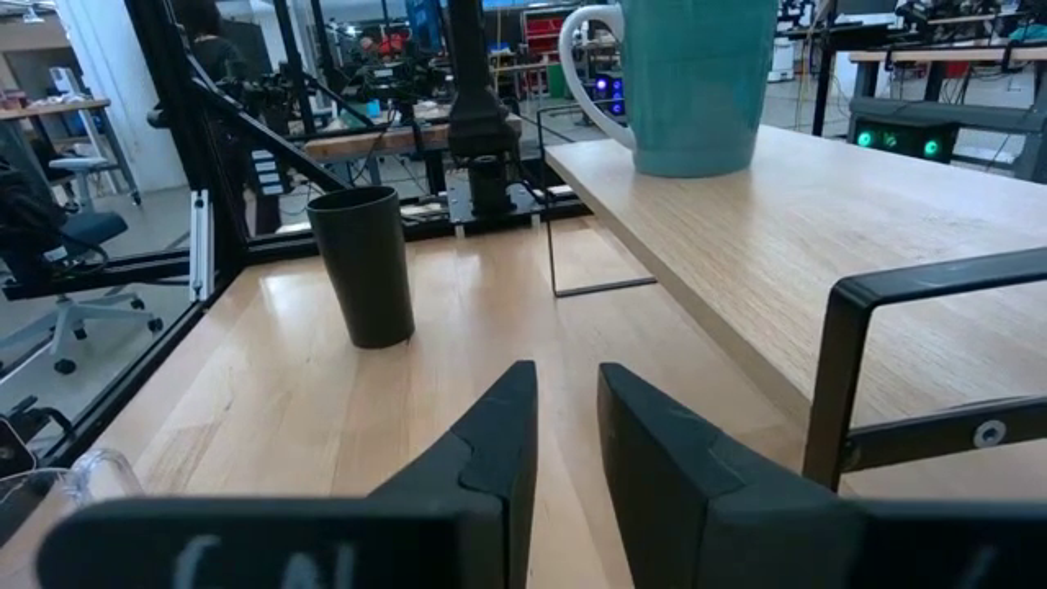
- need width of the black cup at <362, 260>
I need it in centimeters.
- Roughly 6.5 centimeters.
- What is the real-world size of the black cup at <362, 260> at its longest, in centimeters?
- Roughly 14.6 centimeters.
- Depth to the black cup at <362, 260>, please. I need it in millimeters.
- Roughly 447 millimeters.
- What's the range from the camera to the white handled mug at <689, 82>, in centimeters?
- Roughly 30.1 centimeters.
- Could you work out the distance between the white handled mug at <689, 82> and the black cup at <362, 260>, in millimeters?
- Roughly 288 millimeters.
